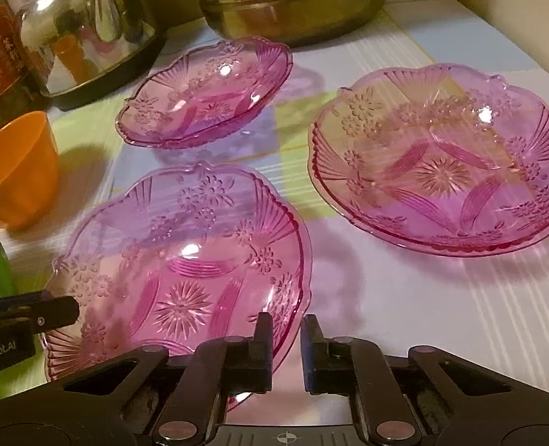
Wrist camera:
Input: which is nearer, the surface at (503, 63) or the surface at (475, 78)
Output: surface at (475, 78)
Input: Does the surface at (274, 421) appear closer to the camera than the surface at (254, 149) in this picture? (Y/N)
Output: Y.
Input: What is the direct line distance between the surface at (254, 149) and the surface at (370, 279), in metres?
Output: 0.159
